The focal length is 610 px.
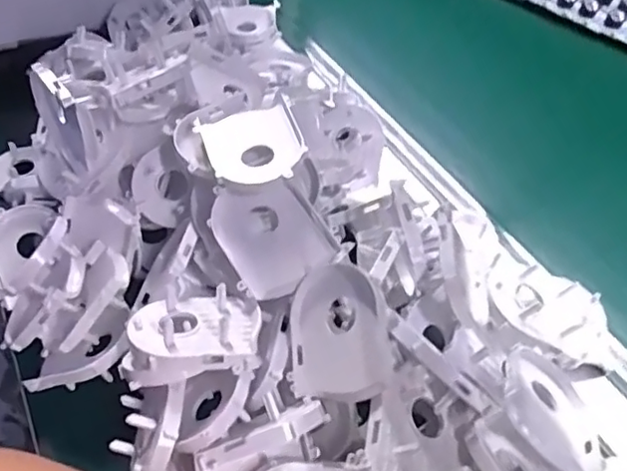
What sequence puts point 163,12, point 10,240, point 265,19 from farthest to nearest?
point 265,19 → point 163,12 → point 10,240

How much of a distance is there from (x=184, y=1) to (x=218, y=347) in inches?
16.26

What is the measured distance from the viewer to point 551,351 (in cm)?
44.6

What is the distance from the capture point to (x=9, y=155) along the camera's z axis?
55.5 centimetres

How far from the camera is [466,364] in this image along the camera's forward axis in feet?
1.433

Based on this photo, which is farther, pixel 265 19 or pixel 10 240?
pixel 265 19

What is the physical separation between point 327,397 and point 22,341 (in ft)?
0.698

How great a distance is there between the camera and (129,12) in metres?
0.667

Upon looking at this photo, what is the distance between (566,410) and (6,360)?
538mm

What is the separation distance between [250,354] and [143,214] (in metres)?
0.161

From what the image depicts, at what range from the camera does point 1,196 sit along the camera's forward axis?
52.0cm

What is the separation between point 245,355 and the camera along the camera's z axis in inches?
13.93

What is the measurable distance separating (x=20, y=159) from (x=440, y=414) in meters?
0.438

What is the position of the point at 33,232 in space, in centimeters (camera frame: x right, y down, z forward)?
(-22.7, -0.3, 46.5)

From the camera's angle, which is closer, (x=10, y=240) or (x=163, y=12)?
(x=10, y=240)

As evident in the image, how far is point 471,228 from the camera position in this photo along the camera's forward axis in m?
0.551

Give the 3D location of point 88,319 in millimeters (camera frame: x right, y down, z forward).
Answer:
(-154, 57, 394)

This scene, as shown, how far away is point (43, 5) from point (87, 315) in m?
0.429

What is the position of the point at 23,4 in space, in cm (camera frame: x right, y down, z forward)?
(-32.2, -25.4, 64.3)

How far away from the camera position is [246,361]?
1.156 ft

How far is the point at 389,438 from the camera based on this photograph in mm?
353

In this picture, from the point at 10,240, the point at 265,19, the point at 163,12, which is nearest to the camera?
the point at 10,240
